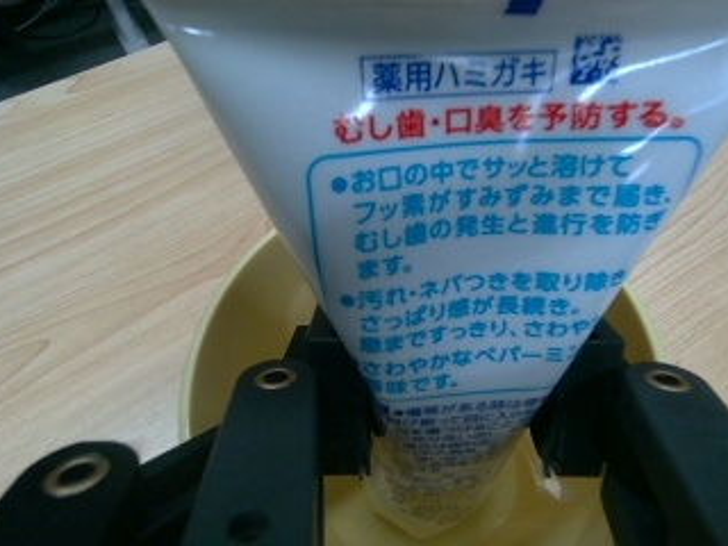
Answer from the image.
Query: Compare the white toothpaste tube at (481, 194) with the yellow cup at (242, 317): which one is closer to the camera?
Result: The white toothpaste tube.
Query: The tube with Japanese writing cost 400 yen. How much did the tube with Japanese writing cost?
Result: The tube cost 400 yen.
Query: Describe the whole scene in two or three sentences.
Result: A black gripper holds a white toothpaste tube with red and blue Japanese printing. Beneath it is a yellow round container on a light wood-grain surface. A dark area is visible in the upper left corner.
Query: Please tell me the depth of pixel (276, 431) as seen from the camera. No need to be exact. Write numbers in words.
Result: Six centimetres.
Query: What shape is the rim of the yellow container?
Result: The rim of the yellow container is round.
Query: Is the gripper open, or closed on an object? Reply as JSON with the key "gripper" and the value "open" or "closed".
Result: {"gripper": "closed"}
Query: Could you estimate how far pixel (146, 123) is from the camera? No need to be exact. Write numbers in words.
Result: Twenty-eight centimetres.
